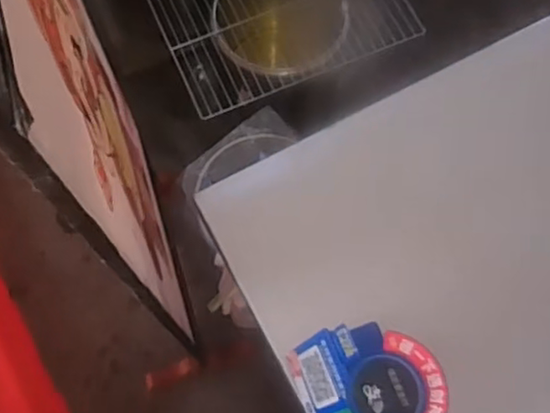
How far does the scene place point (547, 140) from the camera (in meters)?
0.891

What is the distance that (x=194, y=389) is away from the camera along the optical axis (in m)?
1.488

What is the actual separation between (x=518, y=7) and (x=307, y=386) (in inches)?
61.57

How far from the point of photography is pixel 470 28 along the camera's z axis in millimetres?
1895

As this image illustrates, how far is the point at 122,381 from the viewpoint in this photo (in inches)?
61.02

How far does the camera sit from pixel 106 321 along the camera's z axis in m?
1.551

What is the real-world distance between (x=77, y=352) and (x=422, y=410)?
46.83 inches

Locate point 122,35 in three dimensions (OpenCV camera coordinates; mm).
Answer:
(-472, -527, 1917)

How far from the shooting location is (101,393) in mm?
1572

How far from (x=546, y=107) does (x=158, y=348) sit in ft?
3.388

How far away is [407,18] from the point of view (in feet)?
4.752

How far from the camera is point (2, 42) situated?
0.367m

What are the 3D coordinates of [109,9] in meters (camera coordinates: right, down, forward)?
(-0.507, -0.601, 1.893)

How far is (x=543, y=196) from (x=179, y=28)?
0.925 m

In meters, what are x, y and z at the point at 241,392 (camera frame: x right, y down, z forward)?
(-0.079, 0.421, 1.443)

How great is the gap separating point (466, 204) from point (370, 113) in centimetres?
17.8

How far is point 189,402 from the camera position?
149.1 cm
